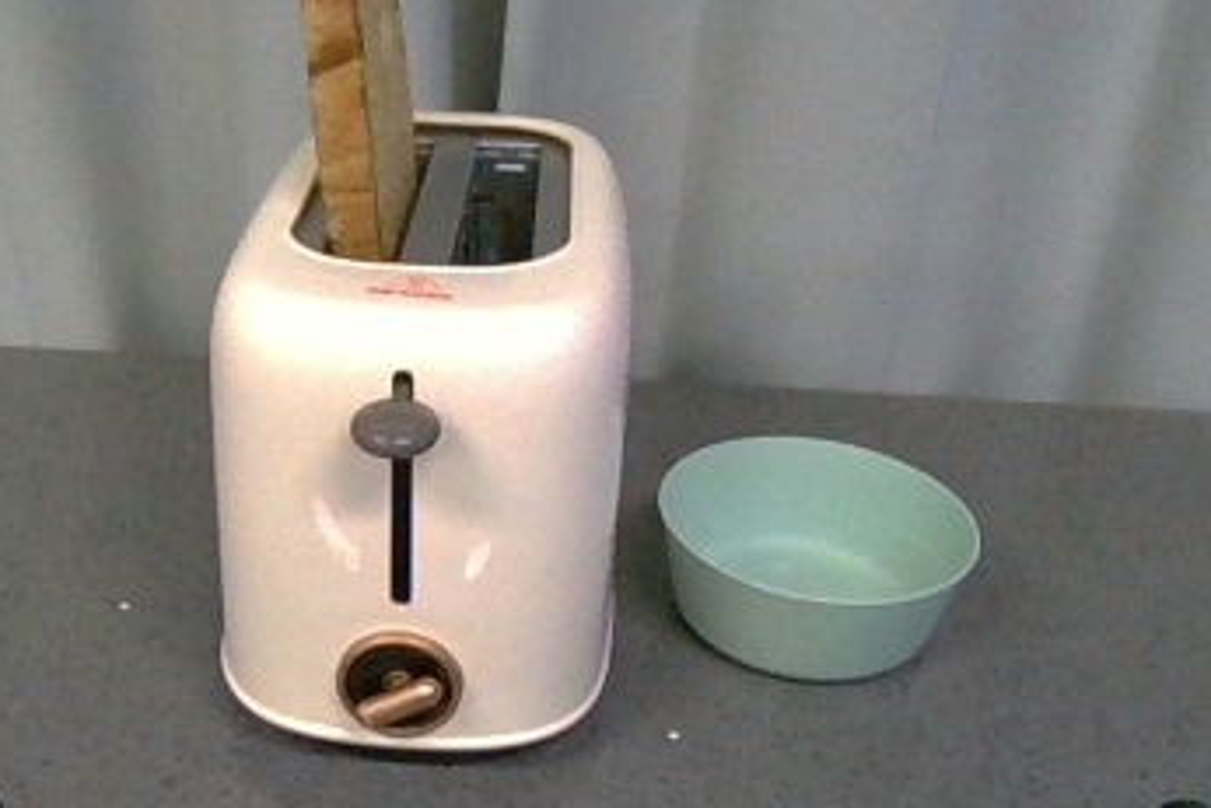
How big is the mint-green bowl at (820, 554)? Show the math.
Physical size: about 11.5 cm
Edges: (670, 559), (978, 559)
Size in pixels = 978 - 670 = 308 px
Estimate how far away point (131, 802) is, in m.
0.452
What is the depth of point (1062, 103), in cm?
65.3
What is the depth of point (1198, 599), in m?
0.576
